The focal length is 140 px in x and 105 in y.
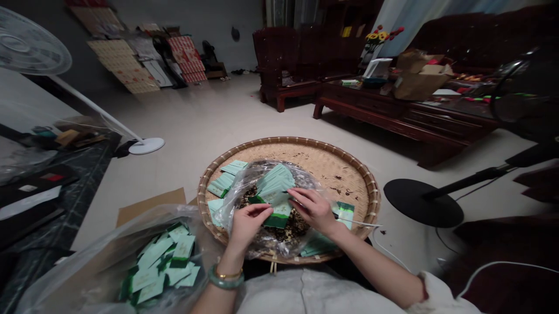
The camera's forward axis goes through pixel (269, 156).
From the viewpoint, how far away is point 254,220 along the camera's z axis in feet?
0.963

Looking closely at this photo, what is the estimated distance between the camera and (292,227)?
387mm

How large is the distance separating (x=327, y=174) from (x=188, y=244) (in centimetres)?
64.5

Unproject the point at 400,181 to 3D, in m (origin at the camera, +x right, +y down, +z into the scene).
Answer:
(0.940, 0.238, 0.977)

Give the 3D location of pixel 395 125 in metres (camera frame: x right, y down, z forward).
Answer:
(1.080, -0.351, 1.164)

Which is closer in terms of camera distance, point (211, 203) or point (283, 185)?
point (283, 185)

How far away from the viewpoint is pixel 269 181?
1.461 feet

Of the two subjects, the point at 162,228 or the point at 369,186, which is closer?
the point at 369,186

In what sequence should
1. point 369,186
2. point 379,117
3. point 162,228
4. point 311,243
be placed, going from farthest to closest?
point 379,117 > point 162,228 > point 369,186 > point 311,243

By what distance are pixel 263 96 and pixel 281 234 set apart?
2487 mm

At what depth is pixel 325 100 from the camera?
60.29 inches

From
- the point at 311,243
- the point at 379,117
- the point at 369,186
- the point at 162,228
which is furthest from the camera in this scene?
the point at 379,117

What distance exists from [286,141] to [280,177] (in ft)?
1.295

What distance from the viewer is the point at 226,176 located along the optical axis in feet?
2.029

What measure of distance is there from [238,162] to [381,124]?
1.354m

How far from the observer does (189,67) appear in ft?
12.385

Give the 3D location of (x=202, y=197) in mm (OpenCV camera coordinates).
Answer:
(-259, 205, 519)

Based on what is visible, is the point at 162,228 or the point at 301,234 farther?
the point at 162,228

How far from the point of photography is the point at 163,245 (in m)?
0.531

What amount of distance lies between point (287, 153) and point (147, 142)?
1.685 meters

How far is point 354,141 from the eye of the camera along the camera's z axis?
155.6cm

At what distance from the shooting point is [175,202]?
0.656 meters

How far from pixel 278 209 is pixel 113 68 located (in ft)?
15.892
